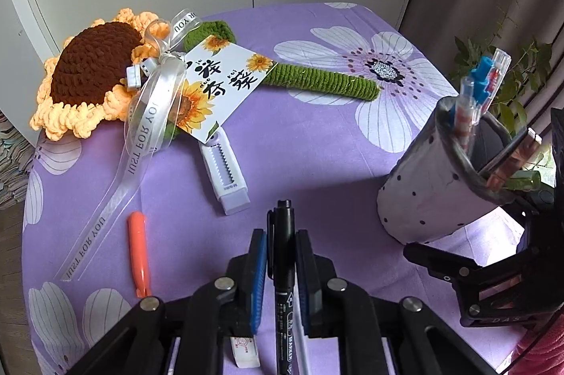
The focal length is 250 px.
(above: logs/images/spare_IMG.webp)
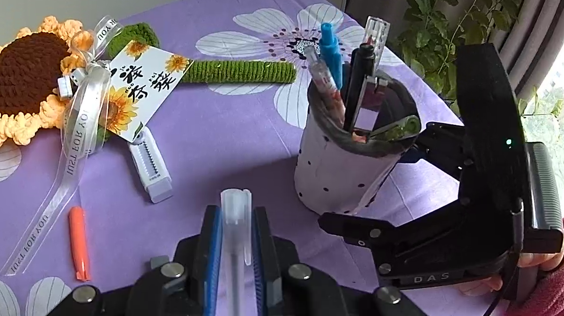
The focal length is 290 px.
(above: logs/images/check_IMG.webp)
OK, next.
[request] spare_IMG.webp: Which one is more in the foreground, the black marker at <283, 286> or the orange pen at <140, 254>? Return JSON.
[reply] {"result": "black marker"}
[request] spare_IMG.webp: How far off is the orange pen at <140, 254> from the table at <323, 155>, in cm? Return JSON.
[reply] {"result_cm": 16.8}
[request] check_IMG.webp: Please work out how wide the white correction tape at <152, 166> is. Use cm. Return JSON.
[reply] {"result_cm": 2.6}
